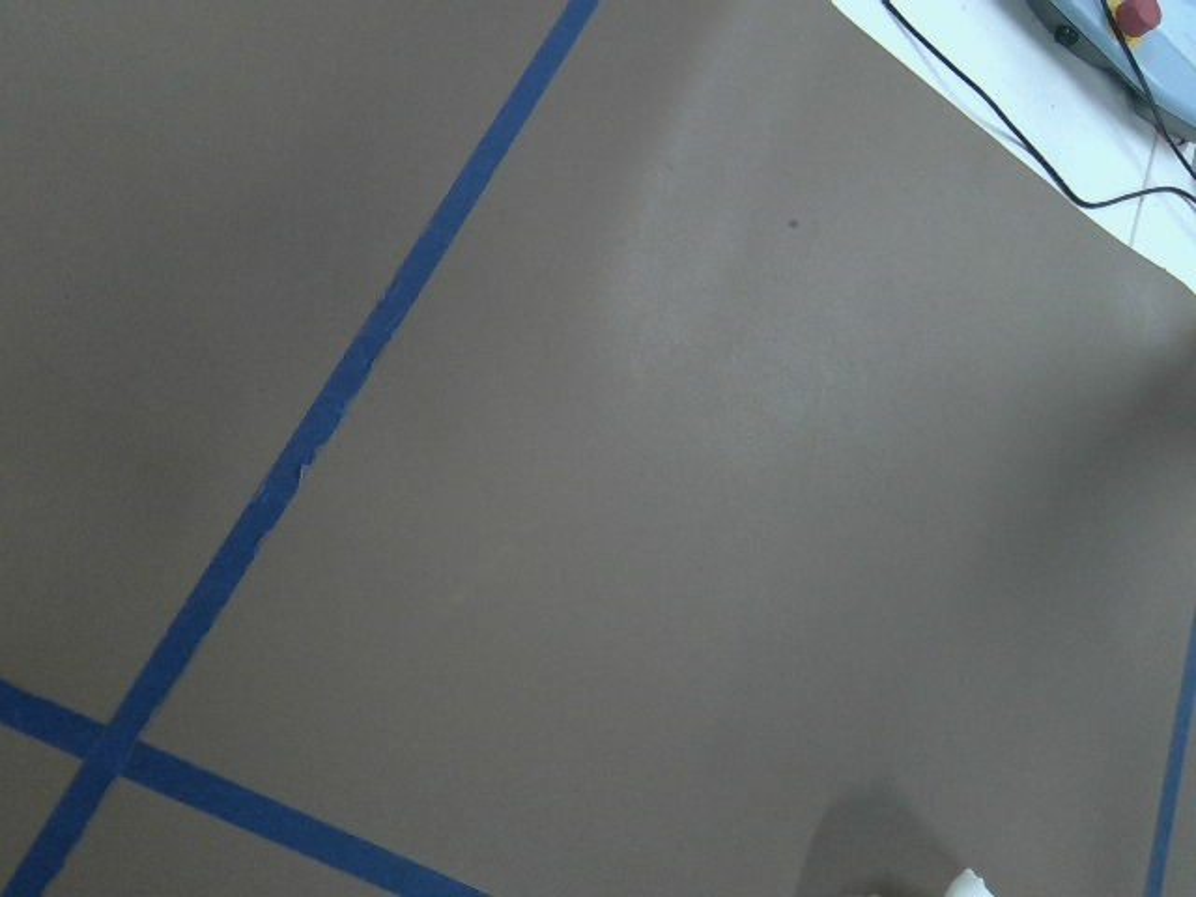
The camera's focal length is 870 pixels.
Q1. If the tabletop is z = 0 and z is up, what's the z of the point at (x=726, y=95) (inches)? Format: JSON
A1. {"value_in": 0.0}

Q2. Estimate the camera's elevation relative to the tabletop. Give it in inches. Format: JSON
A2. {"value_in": 11.1}

